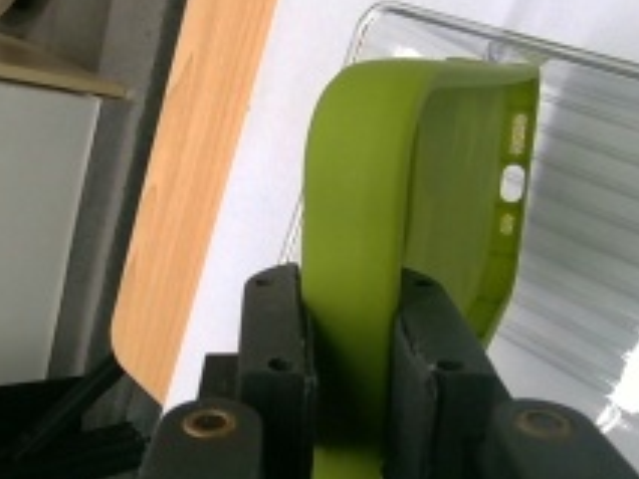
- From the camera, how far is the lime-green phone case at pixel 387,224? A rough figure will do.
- 88 millimetres
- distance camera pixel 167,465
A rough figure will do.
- 62 millimetres
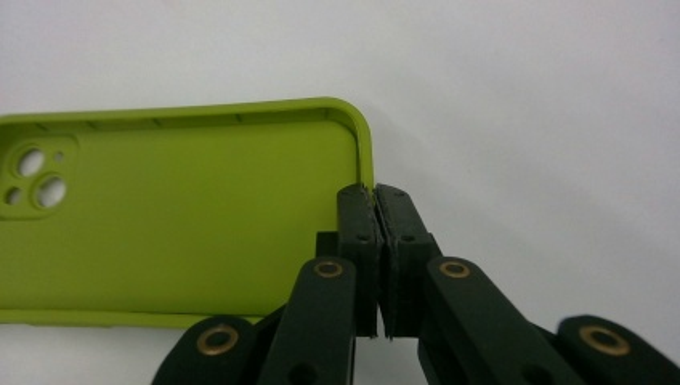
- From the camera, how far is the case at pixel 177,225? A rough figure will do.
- 113 millimetres
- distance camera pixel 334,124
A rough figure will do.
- 108 millimetres
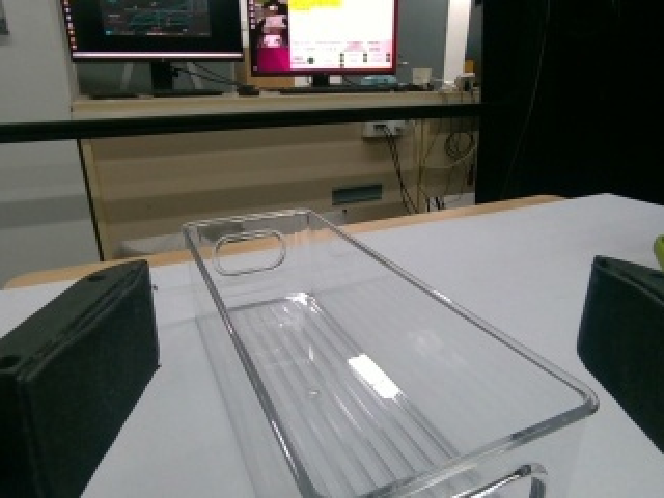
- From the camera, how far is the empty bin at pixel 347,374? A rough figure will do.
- 275 millimetres
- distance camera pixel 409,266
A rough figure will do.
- 438 millimetres
